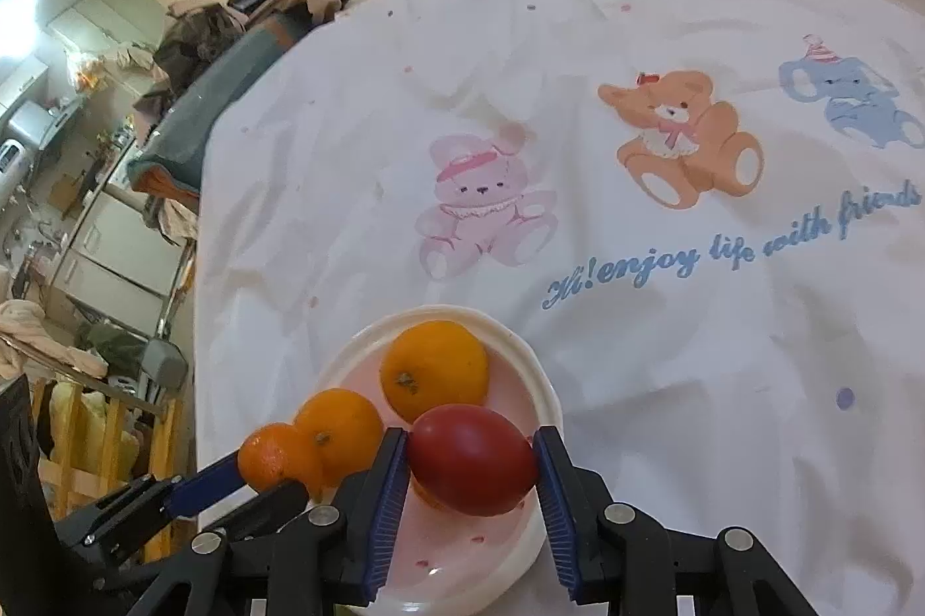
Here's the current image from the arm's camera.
For someone being photographed and looking back at this camera, is the white printed cloth at pixel (716, 154) on their left or right?
(A) left
(B) right
=> (A) left
Counting pixel columns from the left edge, does the white printed cloth at pixel (716, 154) come after the middle column?
(A) yes
(B) no
=> (A) yes
